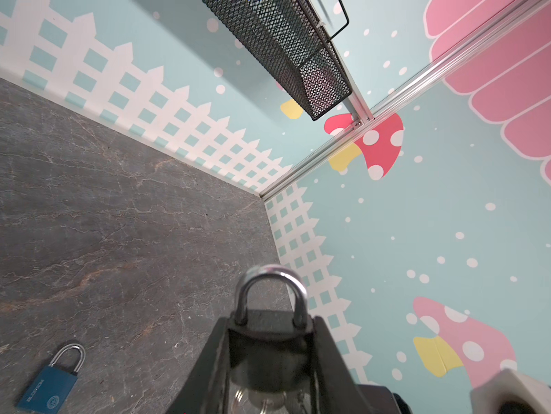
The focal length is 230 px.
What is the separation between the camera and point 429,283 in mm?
548

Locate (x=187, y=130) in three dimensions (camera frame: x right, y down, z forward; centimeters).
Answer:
(-22.8, -18.7, 58.4)

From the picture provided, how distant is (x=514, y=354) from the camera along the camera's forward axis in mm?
448

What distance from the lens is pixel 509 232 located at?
1.602ft

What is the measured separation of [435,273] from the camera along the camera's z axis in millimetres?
546

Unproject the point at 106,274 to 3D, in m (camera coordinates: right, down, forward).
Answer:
(-0.260, 0.096, 0.347)

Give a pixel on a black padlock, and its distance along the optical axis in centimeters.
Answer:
(268, 347), 8.4 centimeters

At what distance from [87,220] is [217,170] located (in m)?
0.414

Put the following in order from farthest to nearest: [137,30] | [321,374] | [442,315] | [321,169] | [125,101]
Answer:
[321,169], [442,315], [125,101], [137,30], [321,374]

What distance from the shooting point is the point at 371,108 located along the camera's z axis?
2.321 ft

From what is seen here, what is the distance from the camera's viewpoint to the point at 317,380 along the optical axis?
3.22 inches

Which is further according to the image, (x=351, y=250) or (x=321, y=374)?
(x=351, y=250)

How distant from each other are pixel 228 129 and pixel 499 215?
0.648 m

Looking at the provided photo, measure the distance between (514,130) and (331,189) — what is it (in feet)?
1.401

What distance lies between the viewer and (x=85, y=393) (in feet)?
0.902

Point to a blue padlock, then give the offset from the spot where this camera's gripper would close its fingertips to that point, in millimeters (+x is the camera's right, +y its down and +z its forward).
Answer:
(50,383), offset (-241, 131, 152)

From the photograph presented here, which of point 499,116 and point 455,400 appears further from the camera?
point 499,116

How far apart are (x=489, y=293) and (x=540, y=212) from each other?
0.574ft

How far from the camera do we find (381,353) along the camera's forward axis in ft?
1.878
